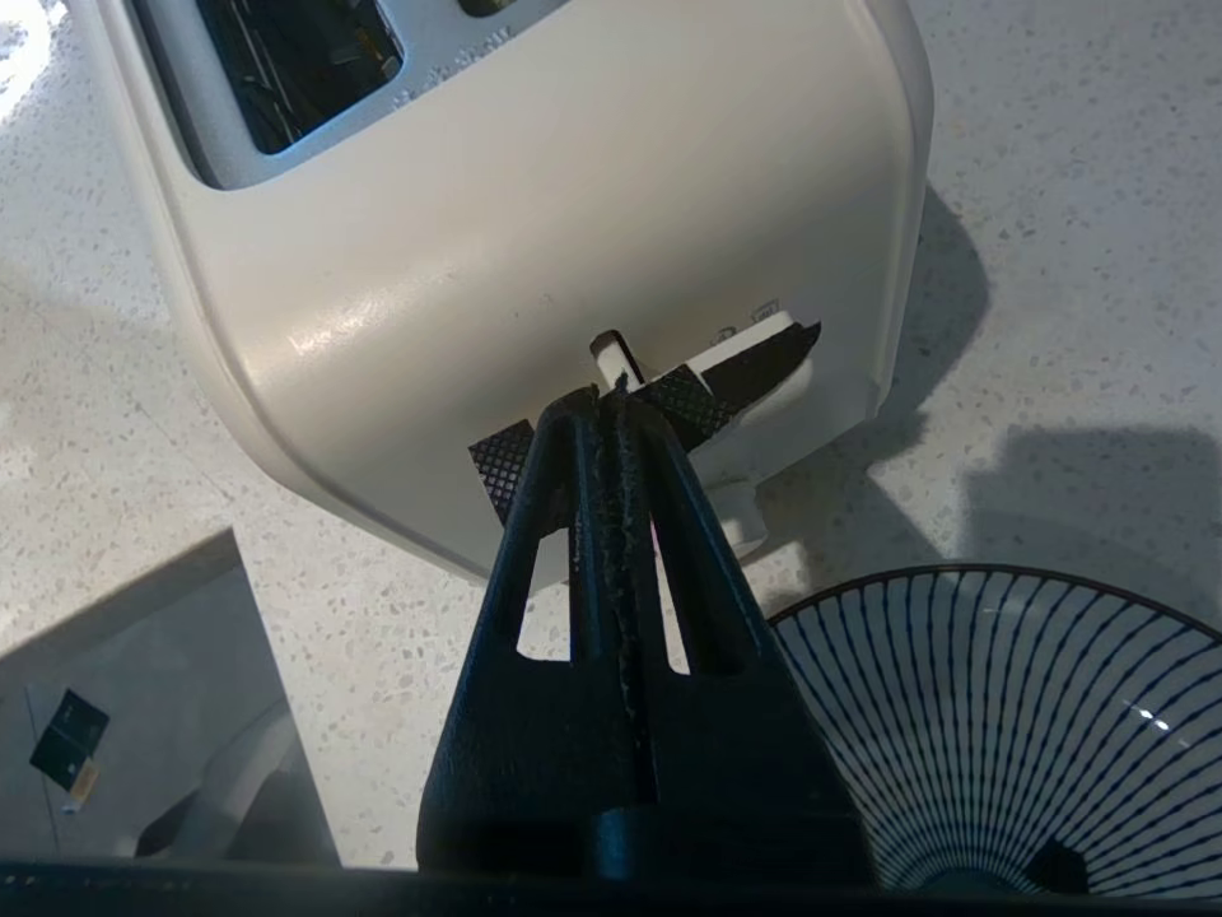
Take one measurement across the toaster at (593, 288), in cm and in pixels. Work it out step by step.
Physical size: about 13.0 cm
Opposite edges: (164, 288), (906, 288)
Size in the image = 906 - 164 = 742 px
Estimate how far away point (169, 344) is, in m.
0.343
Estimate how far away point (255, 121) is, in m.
0.144
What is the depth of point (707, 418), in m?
0.127
